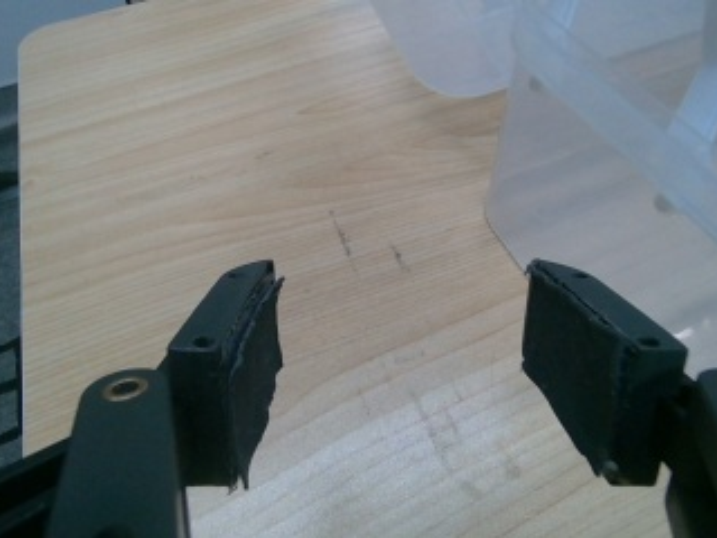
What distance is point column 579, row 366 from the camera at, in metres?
0.084 m

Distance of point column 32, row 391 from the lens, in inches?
7.8 in

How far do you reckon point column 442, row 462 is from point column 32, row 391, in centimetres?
16.7 cm

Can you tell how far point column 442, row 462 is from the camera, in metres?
0.176 m

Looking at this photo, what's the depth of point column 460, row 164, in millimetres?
259 mm

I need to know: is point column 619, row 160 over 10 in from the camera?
no

